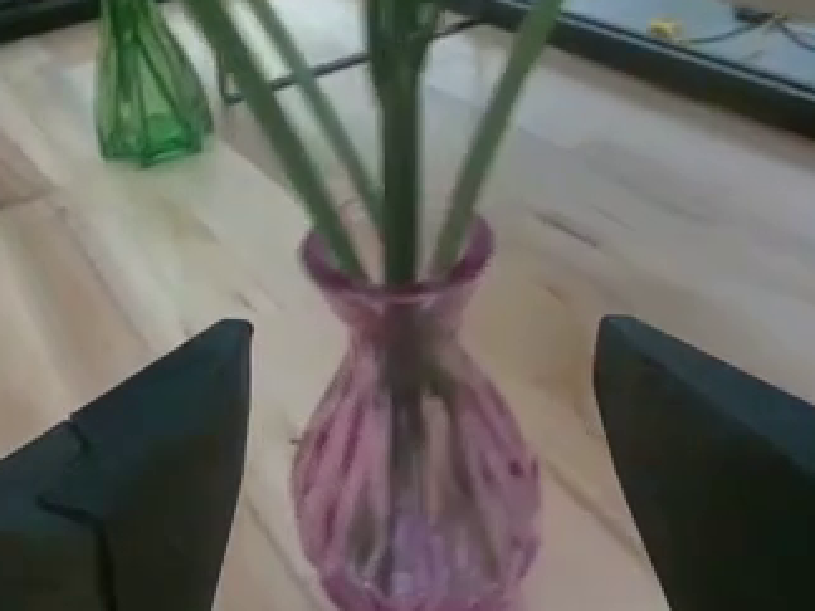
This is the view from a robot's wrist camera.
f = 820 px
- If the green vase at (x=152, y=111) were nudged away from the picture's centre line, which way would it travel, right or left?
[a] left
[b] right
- [a]
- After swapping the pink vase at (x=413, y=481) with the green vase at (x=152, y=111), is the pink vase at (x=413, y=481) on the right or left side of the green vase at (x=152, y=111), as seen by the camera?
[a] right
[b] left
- [b]
